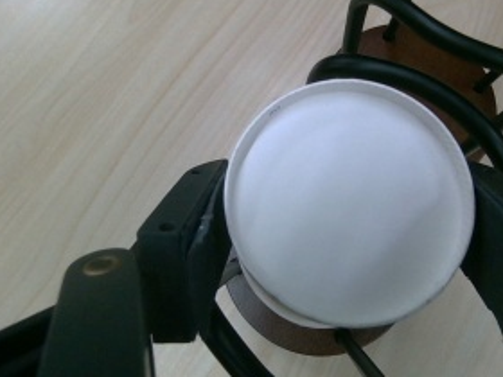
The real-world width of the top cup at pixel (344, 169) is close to 5.1 centimetres.
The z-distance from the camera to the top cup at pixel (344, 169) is 8.1 centimetres.
